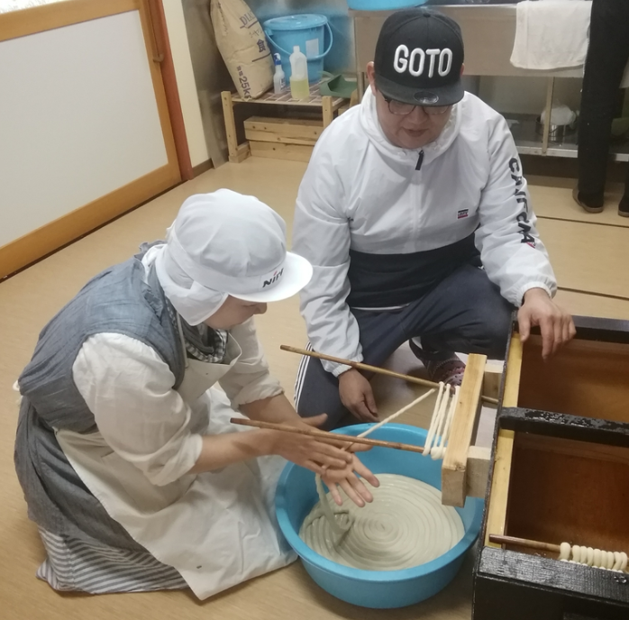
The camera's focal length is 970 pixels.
The eyeglasses — how long is it (metres)?
=> The length of the eyeglasses is about 0.13 metres.
The coiled udon dough — how long is it (metres)?
=> The length of the coiled udon dough is about 0.36 metres.
The wooden dowel stick at (371, 369) — how long is it (metres)?
=> The length of the wooden dowel stick at (371, 369) is about 0.48 metres.
Could you check which is nearer to the camera, the coiled udon dough or the blue bucket at (376, 580)?
=> The coiled udon dough and the blue bucket at (376, 580) differ in depth, and the closer of them is the blue bucket.
Find the true width of the black baseball cap. Measure in metres.
=> The black baseball cap has a width of 0.19 metres.
Grasp planning: width of the blue bucket at (376, 580) (metres)?
=> From the image, the width of the blue bucket at (376, 580) is estimated at 0.41 metres.
